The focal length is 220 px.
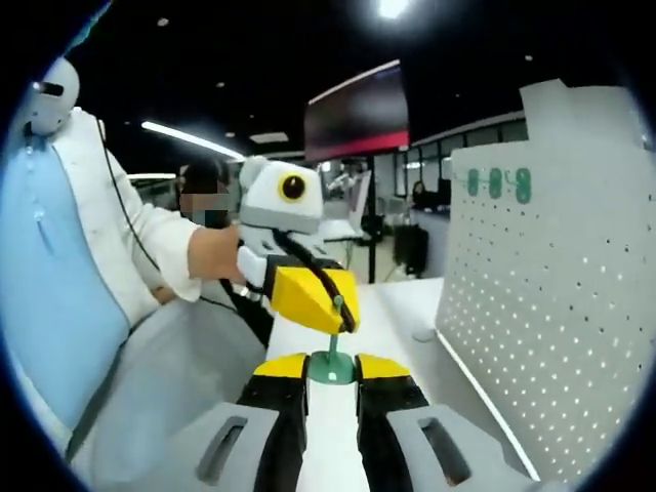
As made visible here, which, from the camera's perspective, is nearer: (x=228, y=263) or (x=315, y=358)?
(x=315, y=358)

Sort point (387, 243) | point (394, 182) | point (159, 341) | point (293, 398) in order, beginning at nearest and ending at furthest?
1. point (293, 398)
2. point (159, 341)
3. point (387, 243)
4. point (394, 182)

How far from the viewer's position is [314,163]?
95.4 centimetres

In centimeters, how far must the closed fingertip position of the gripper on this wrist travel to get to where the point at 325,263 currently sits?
5.6

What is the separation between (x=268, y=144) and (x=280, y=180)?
6127 millimetres

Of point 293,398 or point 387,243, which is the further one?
point 387,243

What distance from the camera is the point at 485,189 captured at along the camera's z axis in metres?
0.250

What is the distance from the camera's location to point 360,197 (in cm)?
84.2

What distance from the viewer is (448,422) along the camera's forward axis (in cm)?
4.5

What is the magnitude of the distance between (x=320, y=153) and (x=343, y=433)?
0.975m

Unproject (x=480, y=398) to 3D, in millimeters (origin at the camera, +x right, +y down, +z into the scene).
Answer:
(240, 234, 230)

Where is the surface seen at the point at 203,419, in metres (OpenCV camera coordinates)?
(-0.041, 0.053, 0.045)

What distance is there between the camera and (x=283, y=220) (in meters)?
0.195

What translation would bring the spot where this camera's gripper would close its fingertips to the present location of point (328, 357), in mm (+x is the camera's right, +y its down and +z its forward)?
(-13, -2, -25)

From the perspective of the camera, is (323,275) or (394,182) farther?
(394,182)

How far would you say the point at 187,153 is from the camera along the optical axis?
13.391ft

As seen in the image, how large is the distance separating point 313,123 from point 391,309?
87.5 centimetres

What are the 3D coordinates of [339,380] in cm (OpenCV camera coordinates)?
(0.4, 6.1, 9.2)

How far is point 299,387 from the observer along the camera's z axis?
0.073 meters

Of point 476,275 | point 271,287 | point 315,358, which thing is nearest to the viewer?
point 315,358

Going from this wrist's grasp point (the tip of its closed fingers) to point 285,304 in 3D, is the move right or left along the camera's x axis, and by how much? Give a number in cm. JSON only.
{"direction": "left", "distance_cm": 3.7}

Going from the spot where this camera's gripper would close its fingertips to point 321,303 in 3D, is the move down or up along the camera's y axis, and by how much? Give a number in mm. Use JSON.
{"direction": "up", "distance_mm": 30}

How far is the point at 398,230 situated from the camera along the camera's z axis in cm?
285.3

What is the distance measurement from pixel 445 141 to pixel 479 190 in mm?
4932

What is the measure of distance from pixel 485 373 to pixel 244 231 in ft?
1.265

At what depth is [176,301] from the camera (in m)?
0.256

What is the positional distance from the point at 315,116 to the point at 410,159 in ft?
15.701
